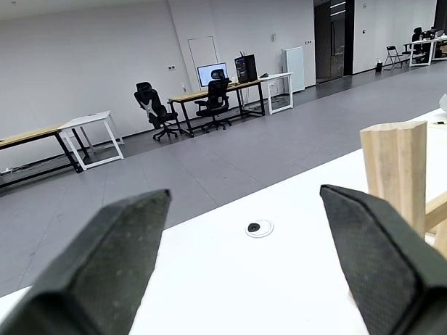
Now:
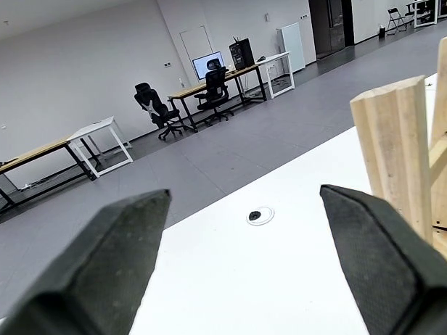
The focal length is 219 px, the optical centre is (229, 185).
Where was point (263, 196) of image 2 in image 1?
[262, 209]
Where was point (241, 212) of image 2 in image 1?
[239, 223]
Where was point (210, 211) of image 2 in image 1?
[207, 218]
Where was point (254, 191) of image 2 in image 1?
[253, 203]
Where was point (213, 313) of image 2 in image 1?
[207, 325]
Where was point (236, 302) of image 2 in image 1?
[231, 316]
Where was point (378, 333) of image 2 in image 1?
on the gripper
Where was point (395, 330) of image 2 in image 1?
on the gripper
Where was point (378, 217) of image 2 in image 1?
on the gripper
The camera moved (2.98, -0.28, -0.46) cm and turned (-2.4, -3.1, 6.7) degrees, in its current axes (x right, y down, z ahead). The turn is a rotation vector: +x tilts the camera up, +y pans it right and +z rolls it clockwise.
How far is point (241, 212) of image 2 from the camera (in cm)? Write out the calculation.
In image 1: (239, 223)
Lens distortion: small
Without the rotation = (239, 223) rotated by (2.4, 3.1, -6.7) degrees = (255, 212)
Shift in x = 255 - 241 = 14 px
Pixels from centre = 255 - 229 = 26 px
Depth = (focal length · move right - pixels from centre · move ahead) / shift = (219 · 2.98 - 26 · (-0.46)) / 14 = (652.62 - (-11.96)) / 14 = 664.58 / 14 = 47.5 cm
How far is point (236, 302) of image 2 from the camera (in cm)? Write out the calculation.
In image 1: (231, 316)
Lens distortion: small
Without the rotation = (231, 316) rotated by (2.4, 3.1, -6.7) degrees = (257, 303)
Shift in x = 257 - 236 = 21 px
Pixels from centre = 257 - 229 = 28 px
Depth = (focal length · move right - pixels from centre · move ahead) / shift = (219 · 2.98 - 28 · (-0.46)) / 21 = (652.62 - (-12.88)) / 21 = 665.5 / 21 = 31.7 cm
